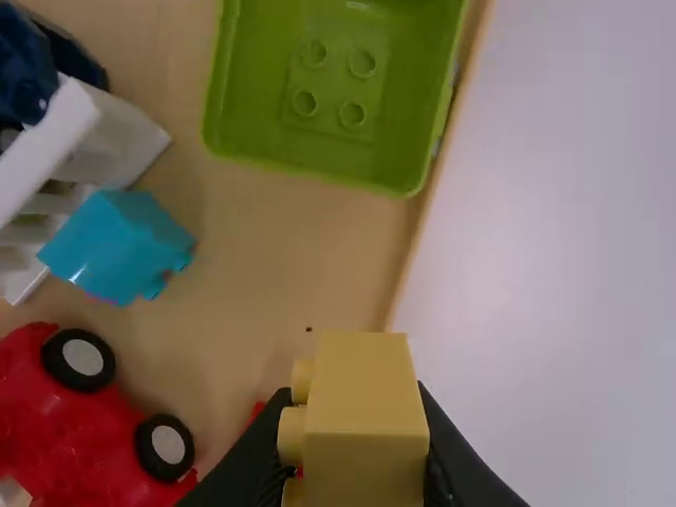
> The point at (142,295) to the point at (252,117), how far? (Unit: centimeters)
8.8 cm
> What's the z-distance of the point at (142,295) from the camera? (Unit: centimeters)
16.3 cm
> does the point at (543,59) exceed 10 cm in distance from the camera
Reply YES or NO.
YES
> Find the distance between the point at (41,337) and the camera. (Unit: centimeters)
15.6 cm
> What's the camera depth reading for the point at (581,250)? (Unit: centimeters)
16.4 cm
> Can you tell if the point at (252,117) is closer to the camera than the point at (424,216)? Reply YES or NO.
YES
